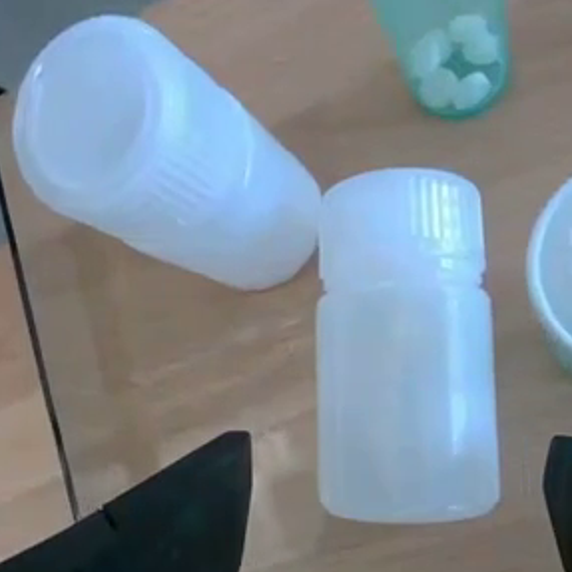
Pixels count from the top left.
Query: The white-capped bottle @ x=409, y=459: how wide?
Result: The white-capped bottle @ x=409, y=459: about 1.2 inches.
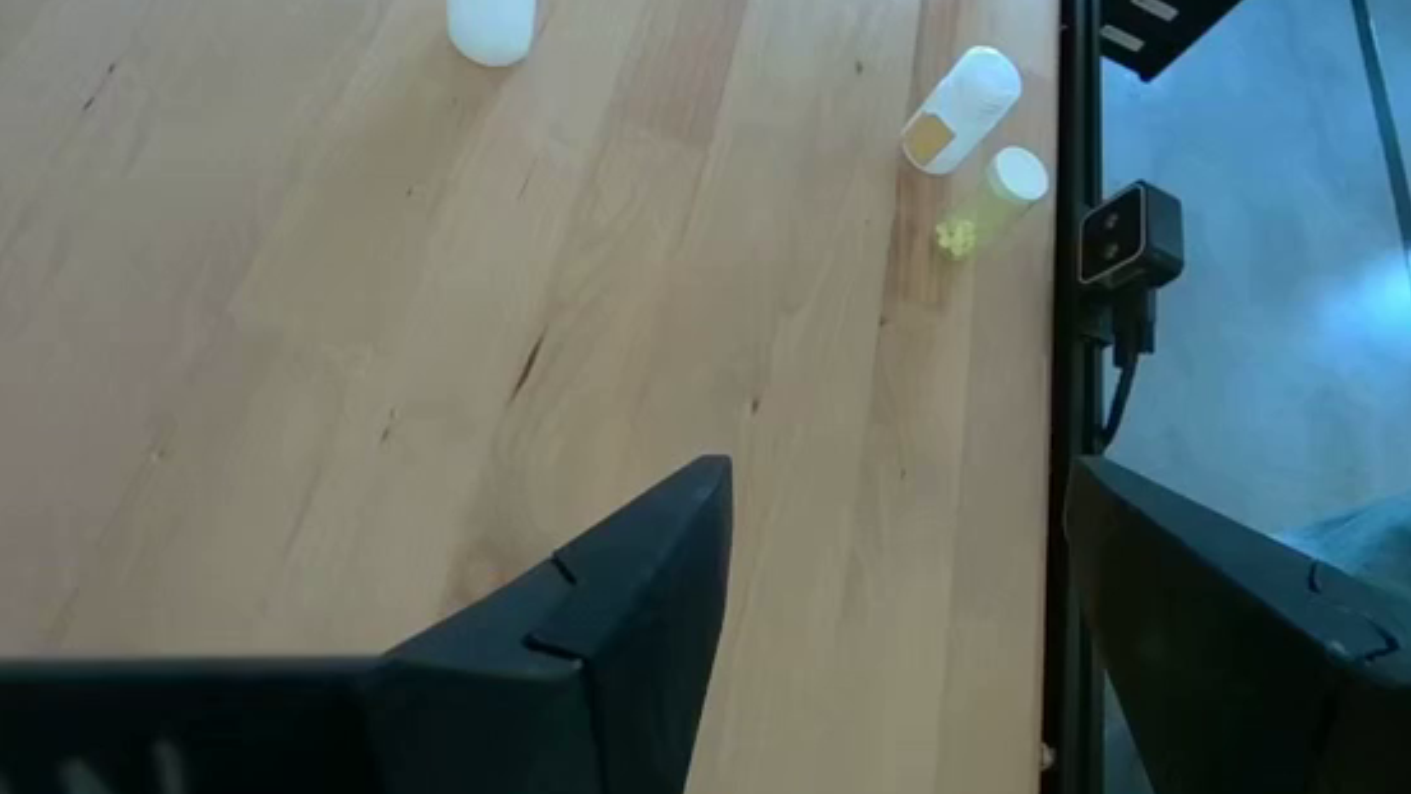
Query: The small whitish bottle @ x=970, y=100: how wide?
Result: The small whitish bottle @ x=970, y=100: about 1.3 inches.
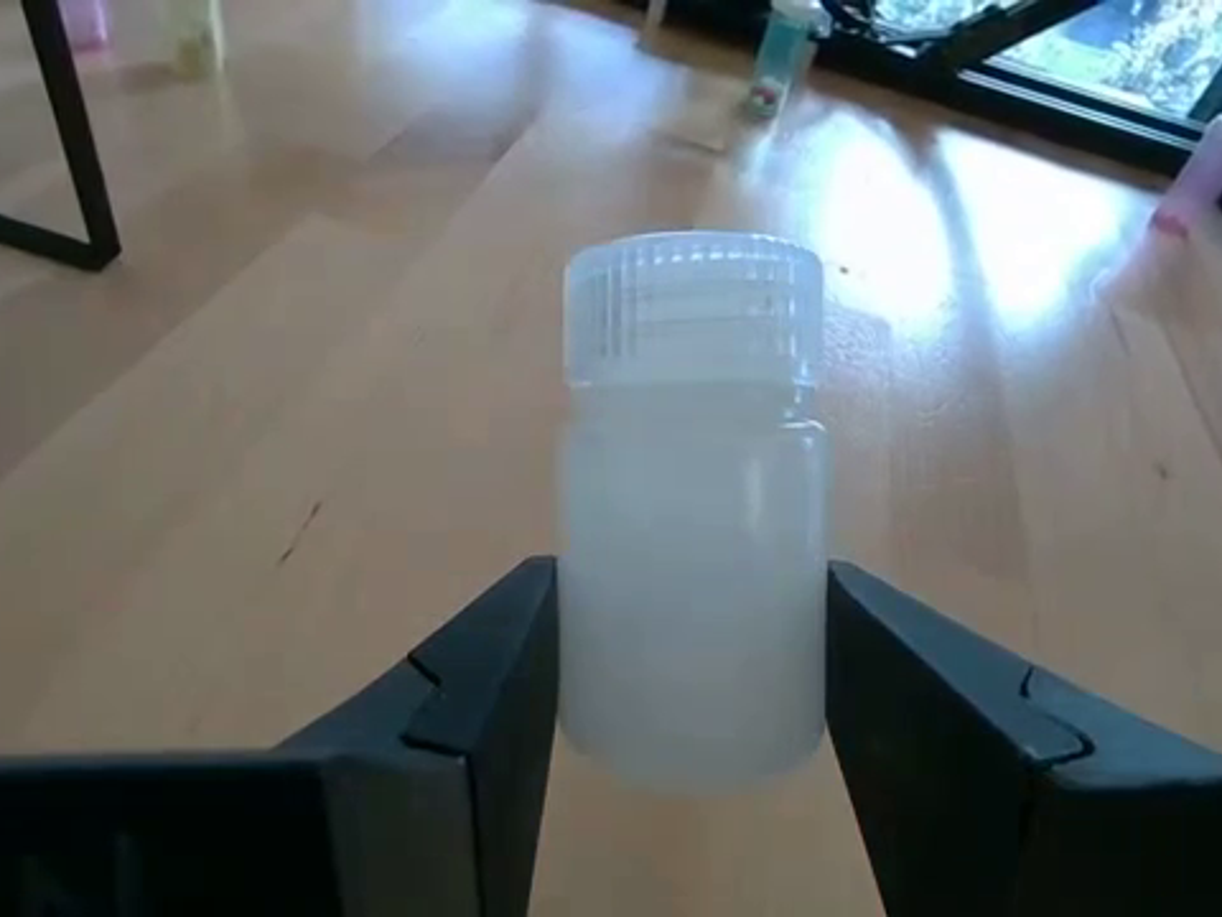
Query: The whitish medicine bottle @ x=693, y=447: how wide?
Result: The whitish medicine bottle @ x=693, y=447: about 1.2 inches.
